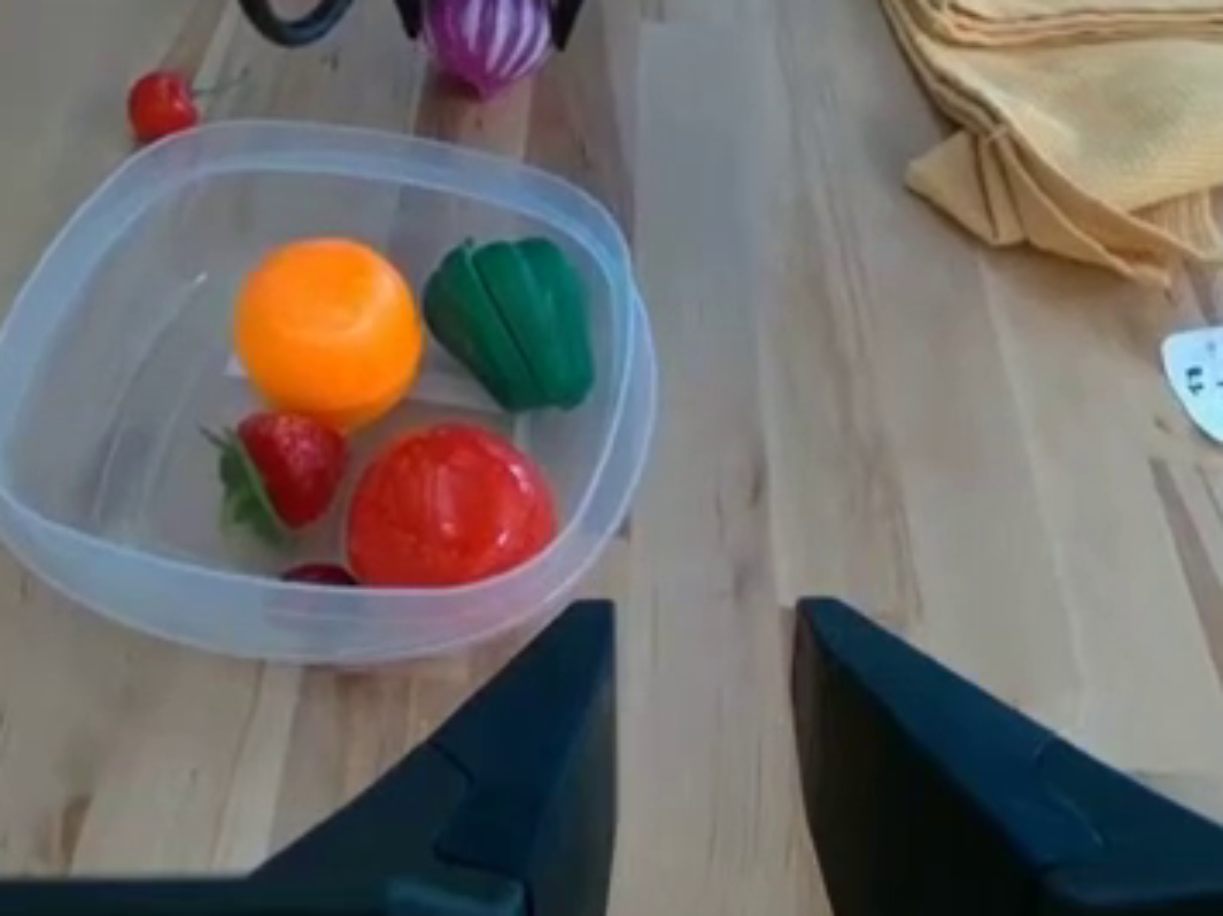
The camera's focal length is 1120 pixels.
**Question:** If the small strawberry at (284, 452) slid into the onion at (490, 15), which way would the onion get knocked from the camera's view, left or right?
1. right
2. left
**Answer:** 1

**Question:** After spinning the image half a turn, is the orange fruit at (329, 335) on the right-hand side?
1. no
2. yes
**Answer:** 2

**Question:** Ranked by vertical place in the image, with rank 1 nearest the top edge, which of the onion or the small strawberry at (284, 452) has the higher-numbered rank?
1. the onion
2. the small strawberry
**Answer:** 2

**Question:** Would a leftward swipe starting at the onion, as seen by the camera, head toward the small strawberry at (284, 452)?
1. yes
2. no
**Answer:** 1

**Question:** Suppose the image is cut down the middle and the two halves trade places. Would the orange fruit at (329, 335) then sit in the right-hand half?
1. yes
2. no
**Answer:** 1

